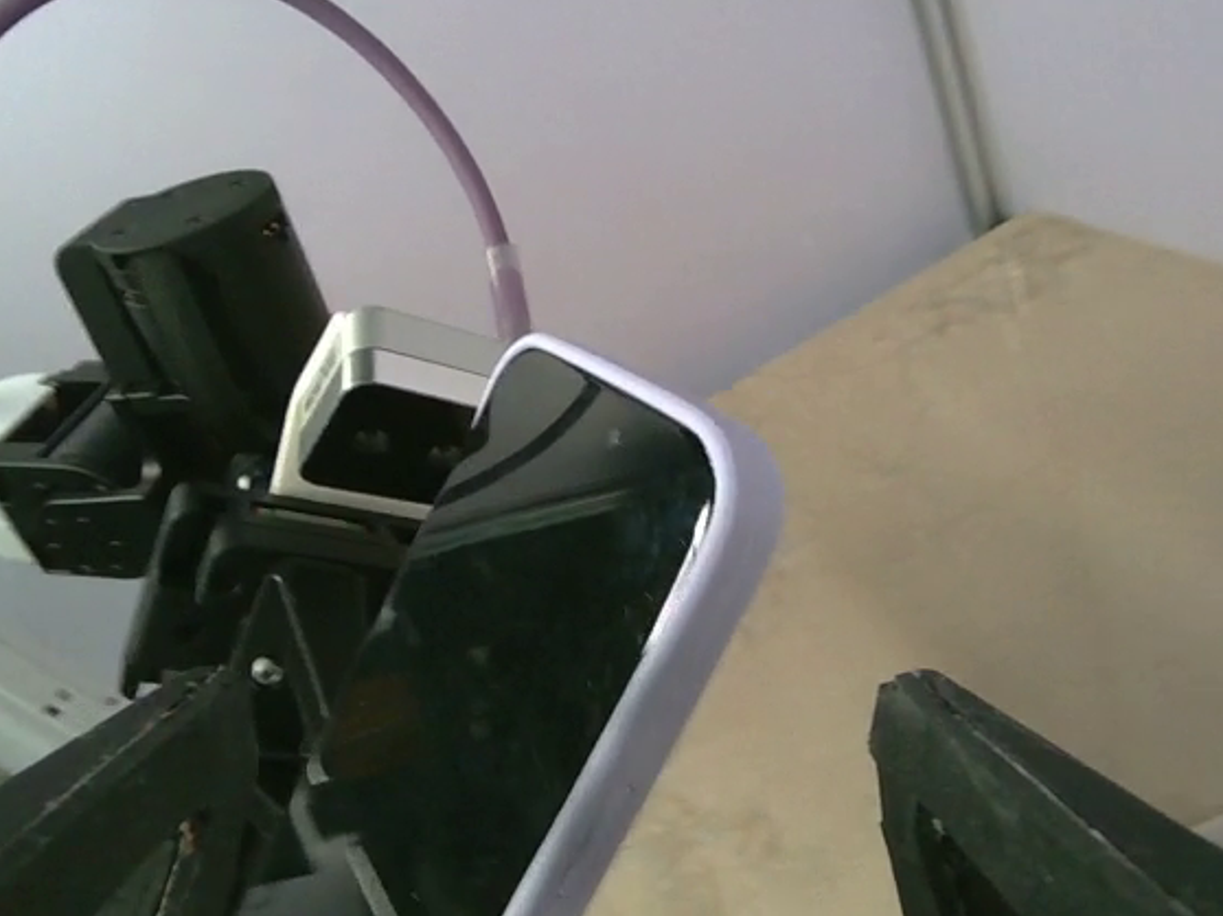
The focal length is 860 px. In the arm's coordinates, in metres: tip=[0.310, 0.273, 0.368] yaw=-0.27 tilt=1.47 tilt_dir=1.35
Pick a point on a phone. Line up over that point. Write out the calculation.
Phone: at (588, 557)
Going straight down, the gripper lands at: (638, 825)
Offset right in the picture ≈ 0.001 m
Offset up in the picture ≈ 0.034 m
Picture right, in the arm's axes = (cos(yaw), sin(yaw)) = (cos(-0.27), sin(-0.27)) = (0.964, -0.267)
Picture up, in the arm's axes = (-sin(yaw), cos(yaw)) = (0.267, 0.964)
Move = offset right × picture right + offset up × picture up = 0.001 × (0.964, -0.267) + 0.034 × (0.267, 0.964) = (0.010, 0.033) m
Goal = tip + move = (0.310, 0.273) + (0.010, 0.033) = (0.320, 0.306) m
Length of the move = √(0.010² + 0.033²) = 0.034 m
Lined up before moving (within 0.02 m)? 0.034 ≥ 0.02, so no
